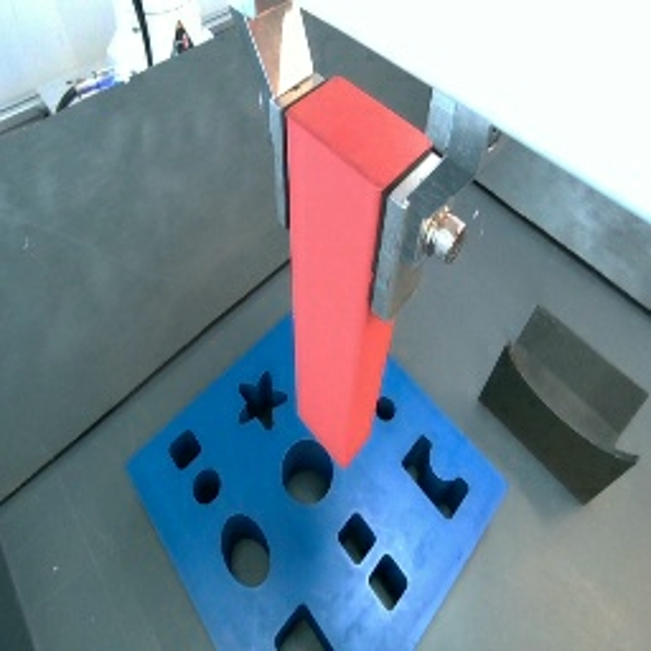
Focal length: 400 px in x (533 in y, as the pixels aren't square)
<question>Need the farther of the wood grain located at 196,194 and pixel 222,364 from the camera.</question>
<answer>not in view</answer>
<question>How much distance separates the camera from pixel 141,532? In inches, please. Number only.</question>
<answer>14.1</answer>
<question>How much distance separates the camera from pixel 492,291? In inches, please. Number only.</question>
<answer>19.8</answer>
